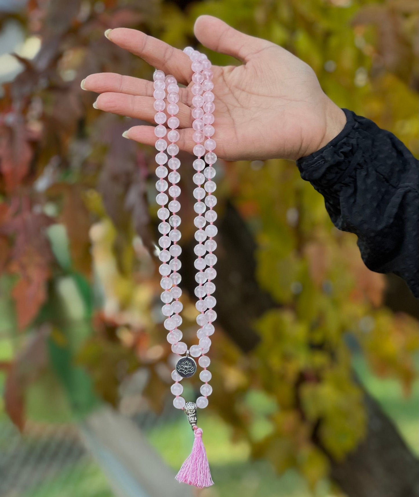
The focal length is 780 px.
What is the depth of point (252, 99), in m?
0.542
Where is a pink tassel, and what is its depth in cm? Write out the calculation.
Position in the image: (196, 465)
Edges: (195, 486), (198, 428)
Size in pixels = √((198 - 195)² + (486 - 428)²) = 58 px
Real size ≈ 3.7 cm
Distance from the camera = focal length × real size / size in pixels = 780 × 3.7 / 58 = 49.8 cm
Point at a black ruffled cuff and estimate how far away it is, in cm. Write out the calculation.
Position in the image: (334, 156)
Edges: (310, 182), (361, 117)
Size in pixels = √((361 - 310)² + (182 - 117)²) = 83 px
Real size ≈ 5.6 cm
Distance from the camera = focal length × real size / size in pixels = 780 × 5.6 / 83 = 52.6 cm
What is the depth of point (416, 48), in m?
0.643
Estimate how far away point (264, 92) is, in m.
0.542
